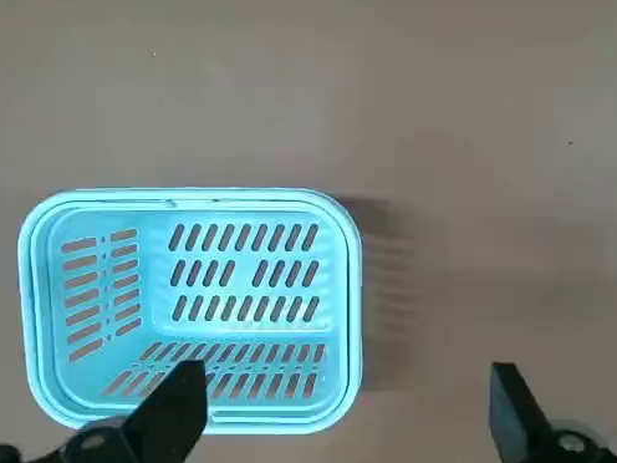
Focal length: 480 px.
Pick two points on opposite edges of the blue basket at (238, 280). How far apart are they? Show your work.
Actual size ≈ 32.3 cm
Edge pixels: (23, 311), (360, 311)
Size in the image = 360 - 23 = 337 px
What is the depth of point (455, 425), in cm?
64.7
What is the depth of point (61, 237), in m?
0.48
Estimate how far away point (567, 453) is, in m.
0.09
